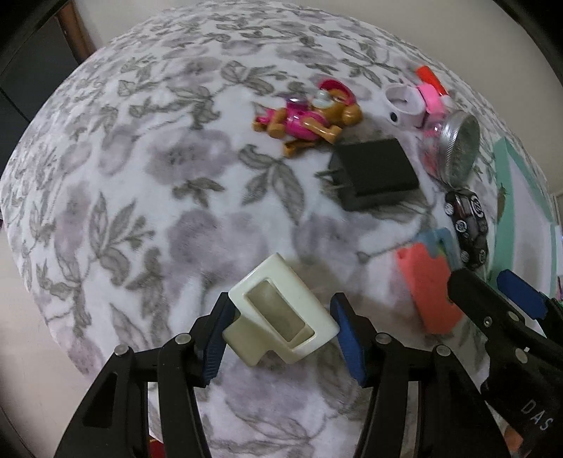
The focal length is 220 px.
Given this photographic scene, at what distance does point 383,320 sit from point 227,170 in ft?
0.468

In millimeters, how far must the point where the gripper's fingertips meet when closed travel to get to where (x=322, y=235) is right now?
47

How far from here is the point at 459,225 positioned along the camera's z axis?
0.132 metres

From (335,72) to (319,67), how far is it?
0.018 m

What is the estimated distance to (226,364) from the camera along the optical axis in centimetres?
11.1

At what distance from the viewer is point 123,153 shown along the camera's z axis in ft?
0.455

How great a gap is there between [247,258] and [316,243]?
0.140ft

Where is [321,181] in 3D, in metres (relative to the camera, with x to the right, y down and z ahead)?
(0.028, -0.041, 0.140)

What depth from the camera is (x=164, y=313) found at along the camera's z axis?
0.115m

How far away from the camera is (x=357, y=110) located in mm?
124

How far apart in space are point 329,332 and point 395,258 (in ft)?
0.247

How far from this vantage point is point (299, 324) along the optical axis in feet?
0.321

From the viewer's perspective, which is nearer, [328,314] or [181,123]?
[328,314]

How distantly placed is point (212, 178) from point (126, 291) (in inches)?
3.84

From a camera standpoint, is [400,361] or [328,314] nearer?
[400,361]

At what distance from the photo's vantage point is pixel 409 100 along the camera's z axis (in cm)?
15.6

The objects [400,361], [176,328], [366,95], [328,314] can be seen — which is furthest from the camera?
[366,95]

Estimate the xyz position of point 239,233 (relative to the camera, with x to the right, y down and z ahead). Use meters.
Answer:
(-0.025, -0.005, 0.129)

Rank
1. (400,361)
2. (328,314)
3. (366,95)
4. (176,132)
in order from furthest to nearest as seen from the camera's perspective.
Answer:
(366,95) → (176,132) → (328,314) → (400,361)

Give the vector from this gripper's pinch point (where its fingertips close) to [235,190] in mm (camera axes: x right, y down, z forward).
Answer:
(-29, -68, 5)

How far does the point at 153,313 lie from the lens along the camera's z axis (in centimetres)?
11.4

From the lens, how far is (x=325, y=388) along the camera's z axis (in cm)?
11.0

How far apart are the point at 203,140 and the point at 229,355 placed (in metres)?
0.149

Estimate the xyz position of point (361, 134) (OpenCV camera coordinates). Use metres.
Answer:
(0.067, -0.089, 0.154)

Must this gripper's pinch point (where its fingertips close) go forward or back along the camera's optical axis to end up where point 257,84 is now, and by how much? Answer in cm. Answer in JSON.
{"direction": "forward", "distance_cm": 3.1}

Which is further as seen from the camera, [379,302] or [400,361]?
[379,302]

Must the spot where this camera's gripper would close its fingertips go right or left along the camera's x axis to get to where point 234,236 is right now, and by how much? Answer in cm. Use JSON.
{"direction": "left", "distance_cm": 2.8}
